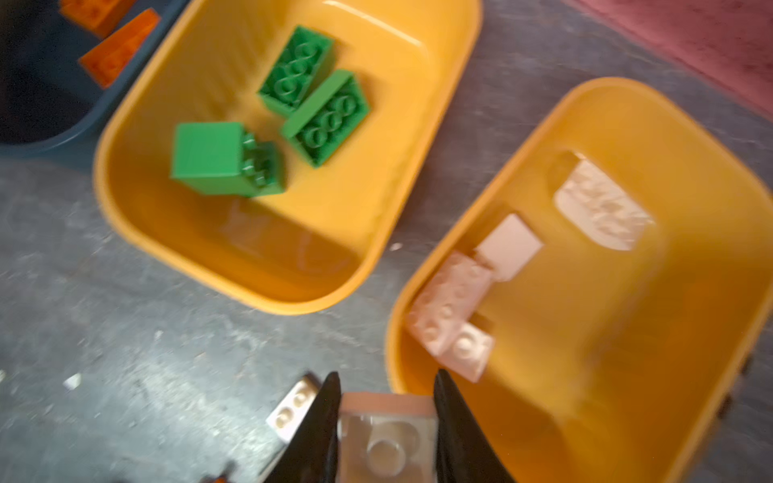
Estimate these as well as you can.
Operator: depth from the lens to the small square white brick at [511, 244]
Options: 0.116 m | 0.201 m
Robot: 0.201 m
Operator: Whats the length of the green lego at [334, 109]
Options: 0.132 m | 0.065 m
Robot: 0.065 m
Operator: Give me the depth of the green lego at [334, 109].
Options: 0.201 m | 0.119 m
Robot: 0.201 m
